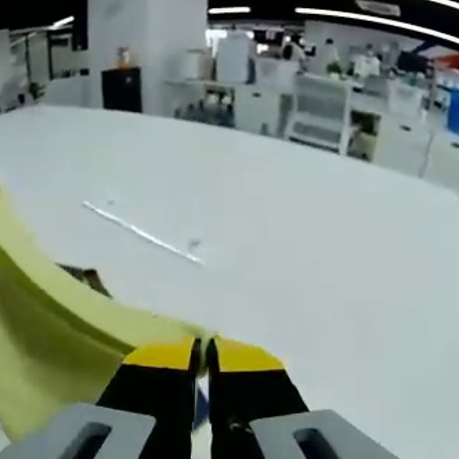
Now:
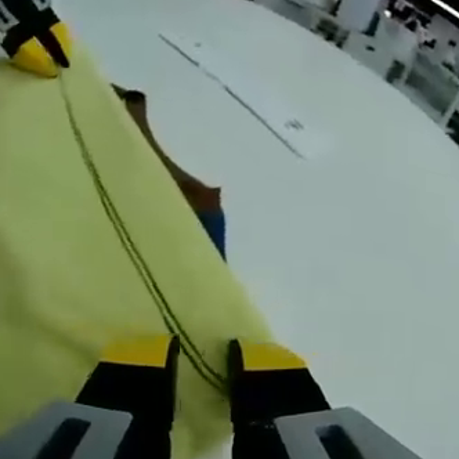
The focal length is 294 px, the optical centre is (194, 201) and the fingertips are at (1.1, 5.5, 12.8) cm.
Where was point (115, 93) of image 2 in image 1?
[69, 273]
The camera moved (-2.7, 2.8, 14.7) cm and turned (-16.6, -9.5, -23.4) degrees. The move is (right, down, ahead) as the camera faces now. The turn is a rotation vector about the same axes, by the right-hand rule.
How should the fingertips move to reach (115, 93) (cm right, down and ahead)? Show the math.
Match in image 1: (69, 273)
Lens distortion: too large to triangulate
Depth by eye ≈ 22.9 cm
Right of the camera ≈ -6.7 cm
Down from the camera ≈ -9.2 cm
Offset = (right, down, depth) − fingertips = (-6.7, -9.2, 22.9) − (1.1, 5.5, 12.8) = (-7.8, -14.7, 10.1) cm
Between the fingers? no
